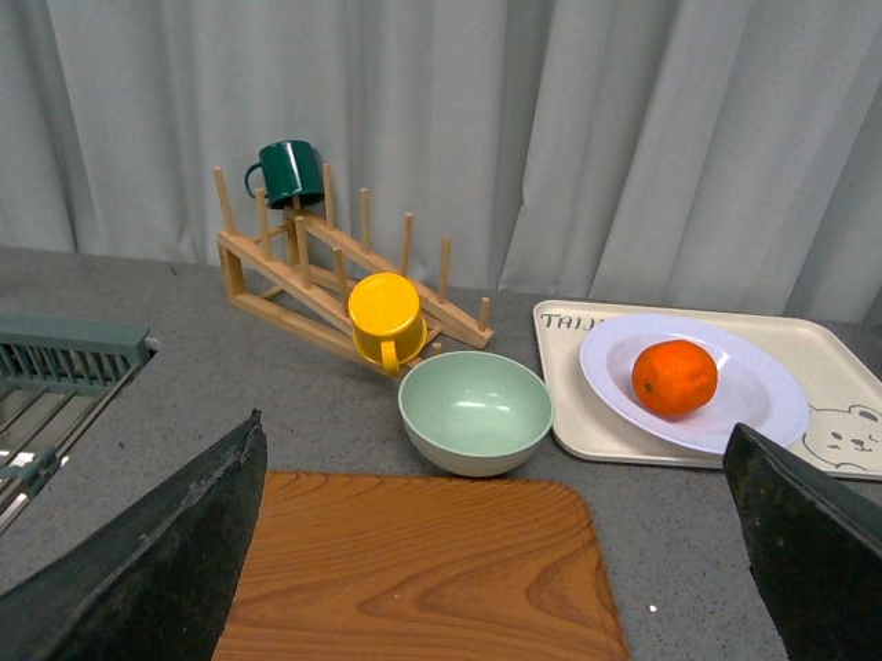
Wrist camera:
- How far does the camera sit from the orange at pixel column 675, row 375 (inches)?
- 20.2 inches
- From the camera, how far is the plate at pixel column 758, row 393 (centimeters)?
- 58.9 centimeters
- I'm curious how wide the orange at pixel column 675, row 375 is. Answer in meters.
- 0.078 meters
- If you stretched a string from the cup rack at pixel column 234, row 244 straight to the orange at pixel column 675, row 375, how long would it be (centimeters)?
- 49.4 centimeters
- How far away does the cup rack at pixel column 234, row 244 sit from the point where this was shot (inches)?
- 24.9 inches
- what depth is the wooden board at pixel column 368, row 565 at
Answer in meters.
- 0.391 meters
